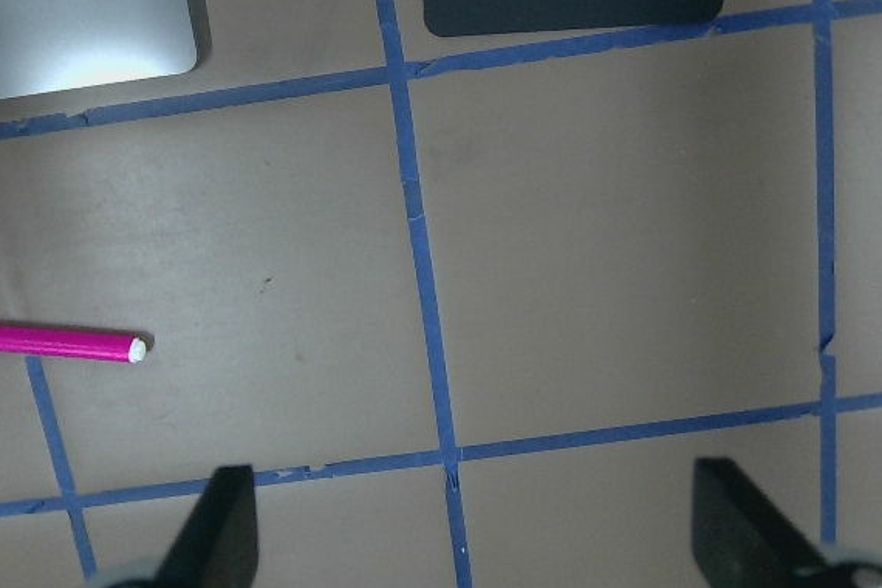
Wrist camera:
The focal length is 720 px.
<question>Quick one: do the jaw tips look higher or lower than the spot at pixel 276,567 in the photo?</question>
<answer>Higher.</answer>
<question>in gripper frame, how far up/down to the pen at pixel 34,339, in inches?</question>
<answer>1.6in down.</answer>
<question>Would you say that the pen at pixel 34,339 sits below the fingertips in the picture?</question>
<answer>No.</answer>
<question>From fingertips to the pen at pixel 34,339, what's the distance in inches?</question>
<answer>14.1in.</answer>
